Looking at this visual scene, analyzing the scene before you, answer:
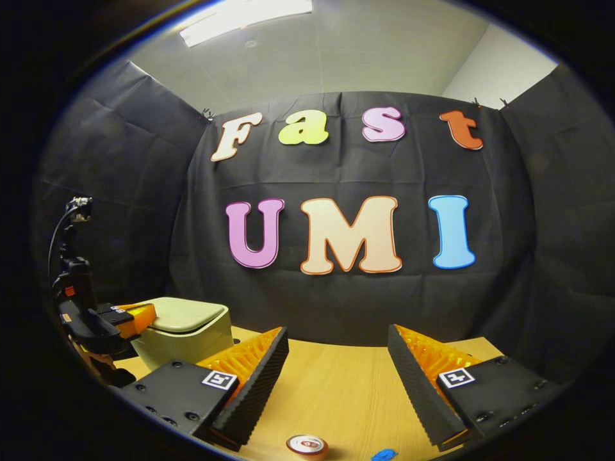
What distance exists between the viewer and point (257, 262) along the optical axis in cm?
78.6

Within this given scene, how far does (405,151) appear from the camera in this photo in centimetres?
70.6

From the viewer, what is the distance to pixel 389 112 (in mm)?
752

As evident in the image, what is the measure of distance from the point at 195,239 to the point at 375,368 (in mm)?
967

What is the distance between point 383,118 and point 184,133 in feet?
3.339

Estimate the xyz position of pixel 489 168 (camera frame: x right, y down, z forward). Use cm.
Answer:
(75.5, -31.7, 56.9)

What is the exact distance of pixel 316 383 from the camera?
1.372 ft

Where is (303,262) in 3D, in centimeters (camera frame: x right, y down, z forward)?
(-1.5, 13.2, 74.3)

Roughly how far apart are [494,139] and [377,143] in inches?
24.44

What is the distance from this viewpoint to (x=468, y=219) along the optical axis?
0.582 meters

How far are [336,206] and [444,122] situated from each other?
0.712 m

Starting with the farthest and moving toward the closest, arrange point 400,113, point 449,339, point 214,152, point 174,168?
point 214,152
point 174,168
point 400,113
point 449,339

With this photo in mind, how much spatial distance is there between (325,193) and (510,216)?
789mm

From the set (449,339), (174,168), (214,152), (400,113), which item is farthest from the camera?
(214,152)

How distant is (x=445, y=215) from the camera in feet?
2.021

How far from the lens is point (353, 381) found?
42.0 centimetres

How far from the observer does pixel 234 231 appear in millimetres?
833

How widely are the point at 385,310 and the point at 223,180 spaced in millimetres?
934

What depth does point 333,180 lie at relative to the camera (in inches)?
29.99

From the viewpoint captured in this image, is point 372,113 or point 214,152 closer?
point 372,113

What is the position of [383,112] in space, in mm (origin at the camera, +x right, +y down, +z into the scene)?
(329, -641, 761)

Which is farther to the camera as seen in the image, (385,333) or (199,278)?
(199,278)

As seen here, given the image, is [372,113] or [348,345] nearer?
[348,345]
